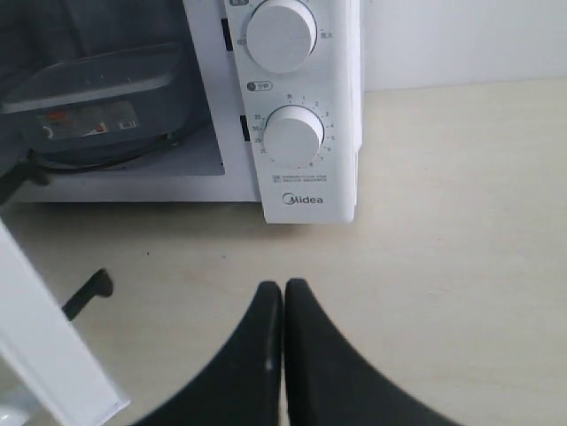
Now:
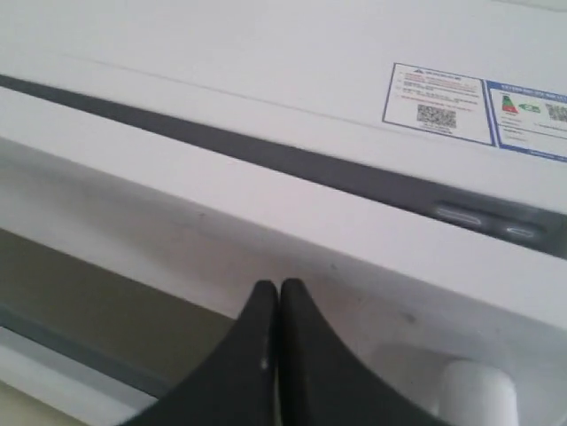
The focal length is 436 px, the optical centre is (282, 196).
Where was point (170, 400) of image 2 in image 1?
on the gripper
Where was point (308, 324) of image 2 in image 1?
on the gripper
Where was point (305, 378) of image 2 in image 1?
on the gripper
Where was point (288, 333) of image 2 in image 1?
on the gripper
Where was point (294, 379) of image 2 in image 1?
on the gripper
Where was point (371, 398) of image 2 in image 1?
on the gripper
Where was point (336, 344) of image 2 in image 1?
on the gripper
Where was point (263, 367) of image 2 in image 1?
on the gripper
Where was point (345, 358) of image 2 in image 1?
on the gripper
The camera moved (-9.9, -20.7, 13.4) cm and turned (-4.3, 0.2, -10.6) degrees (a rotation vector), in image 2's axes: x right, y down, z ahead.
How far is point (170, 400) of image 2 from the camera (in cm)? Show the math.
Match in image 1: it moves with the camera, so can't triangulate
Depth ≈ 6.6 cm
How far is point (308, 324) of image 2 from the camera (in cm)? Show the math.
Match in image 1: it moves with the camera, so can't triangulate
Depth ≈ 9.1 cm
